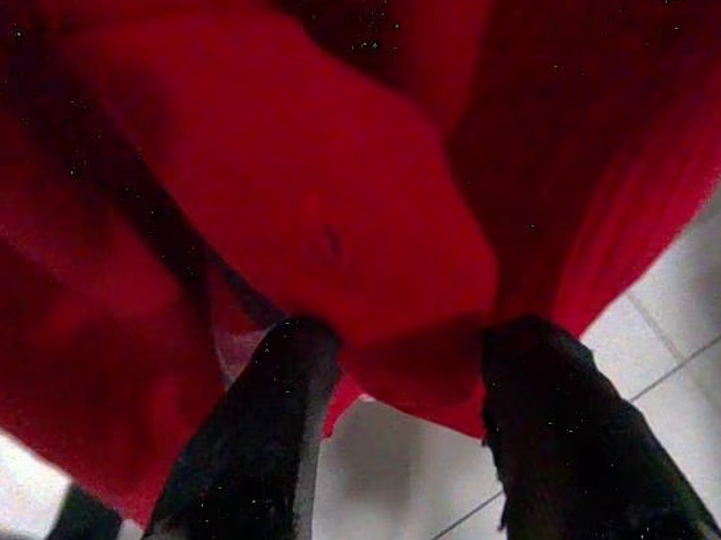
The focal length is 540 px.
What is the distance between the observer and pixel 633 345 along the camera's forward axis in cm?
69.8

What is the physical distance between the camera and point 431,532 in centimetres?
59.1

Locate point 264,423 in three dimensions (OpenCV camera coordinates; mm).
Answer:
(-12, 19, 64)

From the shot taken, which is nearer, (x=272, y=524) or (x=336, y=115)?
(x=272, y=524)

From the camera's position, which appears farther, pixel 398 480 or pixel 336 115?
pixel 398 480

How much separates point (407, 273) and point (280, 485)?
43 mm

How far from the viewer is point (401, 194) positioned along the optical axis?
0.088m

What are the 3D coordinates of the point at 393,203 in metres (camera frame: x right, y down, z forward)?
(0.006, -0.011, 0.088)

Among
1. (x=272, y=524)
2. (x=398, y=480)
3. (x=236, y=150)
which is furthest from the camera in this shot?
(x=398, y=480)

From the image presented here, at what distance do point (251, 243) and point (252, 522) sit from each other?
4.6 cm

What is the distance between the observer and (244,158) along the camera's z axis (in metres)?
0.083

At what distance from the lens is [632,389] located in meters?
0.677

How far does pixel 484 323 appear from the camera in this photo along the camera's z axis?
0.095 meters

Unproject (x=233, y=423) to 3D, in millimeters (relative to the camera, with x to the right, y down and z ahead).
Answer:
(-15, 19, 64)

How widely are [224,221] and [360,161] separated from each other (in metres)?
0.025

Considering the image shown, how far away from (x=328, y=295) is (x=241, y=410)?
0.030 meters

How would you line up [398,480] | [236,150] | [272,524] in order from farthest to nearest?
[398,480], [236,150], [272,524]

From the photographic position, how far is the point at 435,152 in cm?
9.0

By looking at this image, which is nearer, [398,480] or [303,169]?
[303,169]

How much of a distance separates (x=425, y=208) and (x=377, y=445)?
577mm

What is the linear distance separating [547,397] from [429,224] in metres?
0.034

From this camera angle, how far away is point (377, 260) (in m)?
0.090

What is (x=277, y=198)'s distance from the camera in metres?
0.086
